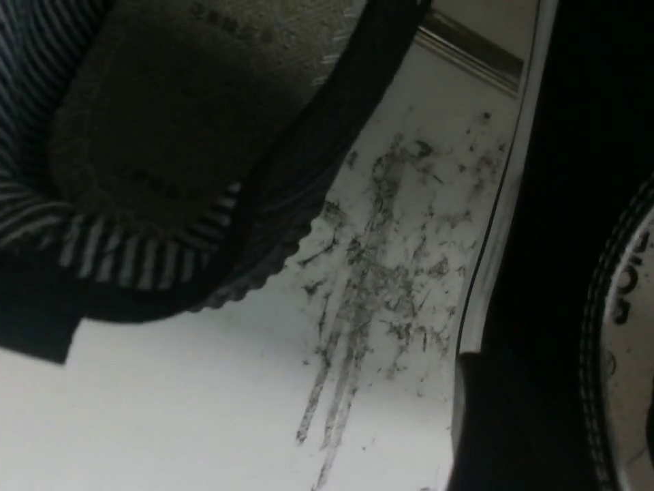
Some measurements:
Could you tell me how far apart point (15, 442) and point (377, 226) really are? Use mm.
Just about 170 millimeters.
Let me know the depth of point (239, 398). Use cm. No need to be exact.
I'd say 25 centimeters.
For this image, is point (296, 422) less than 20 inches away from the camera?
Yep.
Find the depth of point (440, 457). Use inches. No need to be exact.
Approximately 10 inches.
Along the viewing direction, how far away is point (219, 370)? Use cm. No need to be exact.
About 25 centimeters from the camera.
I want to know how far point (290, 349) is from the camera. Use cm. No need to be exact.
Point (290, 349) sits about 26 centimeters away.
